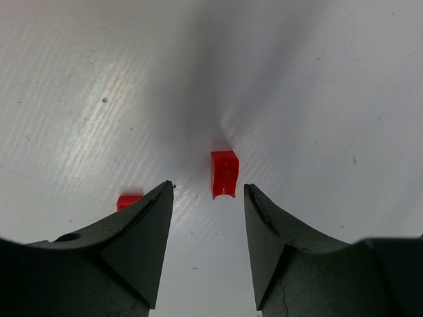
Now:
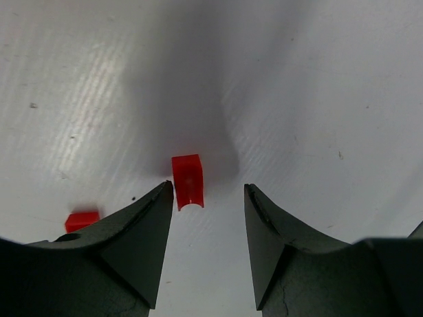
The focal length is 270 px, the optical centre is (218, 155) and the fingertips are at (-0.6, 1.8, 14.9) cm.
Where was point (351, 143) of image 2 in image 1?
[364, 150]
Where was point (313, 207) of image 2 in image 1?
[328, 206]
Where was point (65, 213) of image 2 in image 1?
[116, 195]
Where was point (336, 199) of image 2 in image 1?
[349, 200]
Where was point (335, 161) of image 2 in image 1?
[350, 165]
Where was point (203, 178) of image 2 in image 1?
[238, 171]
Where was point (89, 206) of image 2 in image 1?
[137, 190]
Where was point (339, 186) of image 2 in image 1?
[352, 188]
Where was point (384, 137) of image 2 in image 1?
[393, 146]
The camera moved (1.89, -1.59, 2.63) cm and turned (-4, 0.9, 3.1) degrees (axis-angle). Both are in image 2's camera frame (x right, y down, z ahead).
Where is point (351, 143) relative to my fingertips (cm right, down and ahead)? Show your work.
Match in image 1: (364, 150)
Lens distortion: small
Corrected for the turn = (364, 150) rotated by (4, -0.9, -3.1) degrees = (358, 123)
Parallax in y = 123 - 143 = -20 px
Pixels from centre = 123 - 155 = -32 px
Depth = (focal length × move down - pixels from centre × move ahead) / parallax = (270 × (-1.59) - (-32) × 2.63) / (-20) = (-429.3 - (-84.16)) / (-20) = -345.14 / (-20) = 17.3 cm
Right of the camera = (x - centre x) × depth / focal length = (351 - 218) × 17.3 / 270 = 8.5 cm
Down from the camera = (y - centre y) × depth / focal length = (143 - 155) × 17.3 / 270 = -0.8 cm
From the fingertips = (right, down, depth) - fingertips = (8.5, -0.8, 17.3) - (-0.6, 1.8, 14.9) = (9.1, -2.6, 2.4) cm
Would the fingertips close on that exact spot? no
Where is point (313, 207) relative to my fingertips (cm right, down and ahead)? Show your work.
Match in image 1: (328, 206)
Lens distortion: small
Corrected for the turn = (328, 206) rotated by (4, -0.9, -3.1) degrees = (324, 181)
Parallax in y = 181 - 207 = -26 px
Pixels from centre = 181 - 155 = 26 px
Depth = (focal length × move down - pixels from centre × move ahead) / parallax = (270 × (-1.59) - 26 × 2.63) / (-26) = (-429.3 - 68.38) / (-26) = -497.68 / (-26) = 19.1 cm
Right of the camera = (x - centre x) × depth / focal length = (313 - 218) × 19.1 / 270 = 6.7 cm
Down from the camera = (y - centre y) × depth / focal length = (207 - 155) × 19.1 / 270 = 3.7 cm
From the fingertips = (right, down, depth) - fingertips = (6.7, 3.7, 19.1) - (-0.6, 1.8, 14.9) = (7.3, 1.9, 4.2) cm
Would the fingertips close on that exact spot? no
